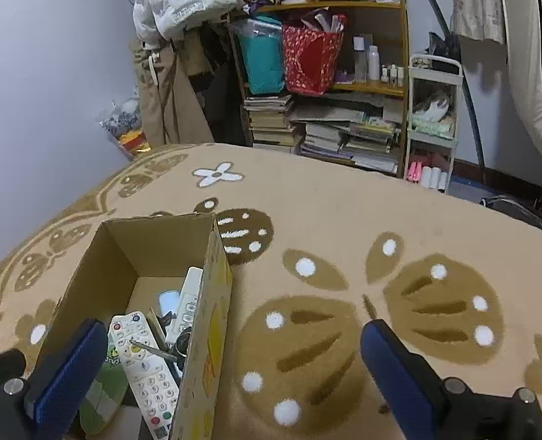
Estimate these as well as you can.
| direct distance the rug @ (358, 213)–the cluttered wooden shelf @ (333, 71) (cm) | 74.4 |
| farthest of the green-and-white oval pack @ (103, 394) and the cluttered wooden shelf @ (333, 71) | cluttered wooden shelf |
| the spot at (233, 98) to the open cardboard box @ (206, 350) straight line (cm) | 126.4 |
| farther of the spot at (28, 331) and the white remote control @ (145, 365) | spot at (28, 331) |
